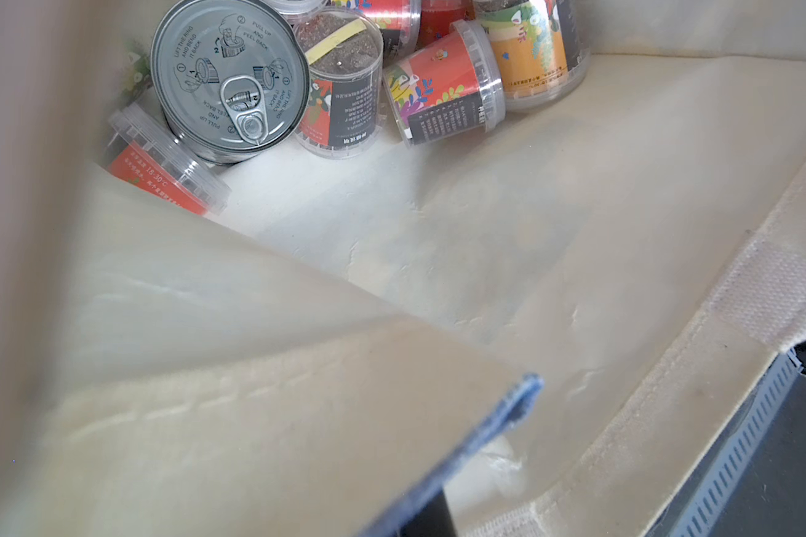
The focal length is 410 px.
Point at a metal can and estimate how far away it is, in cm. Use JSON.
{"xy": [229, 67], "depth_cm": 20.0}
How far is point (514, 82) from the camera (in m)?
0.271
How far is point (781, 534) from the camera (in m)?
0.434
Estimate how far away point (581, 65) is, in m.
0.278
